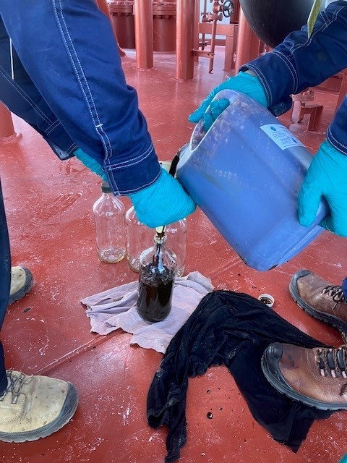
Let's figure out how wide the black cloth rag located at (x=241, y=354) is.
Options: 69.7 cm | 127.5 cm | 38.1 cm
38.1 cm
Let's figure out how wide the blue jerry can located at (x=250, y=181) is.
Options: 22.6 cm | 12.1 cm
22.6 cm
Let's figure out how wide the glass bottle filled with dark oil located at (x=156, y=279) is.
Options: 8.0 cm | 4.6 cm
8.0 cm
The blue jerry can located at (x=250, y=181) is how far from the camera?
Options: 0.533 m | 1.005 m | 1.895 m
1.005 m
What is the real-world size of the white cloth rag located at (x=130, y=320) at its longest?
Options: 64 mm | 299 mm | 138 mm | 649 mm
299 mm
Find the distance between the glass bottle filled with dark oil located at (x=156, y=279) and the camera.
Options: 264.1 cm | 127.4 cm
127.4 cm
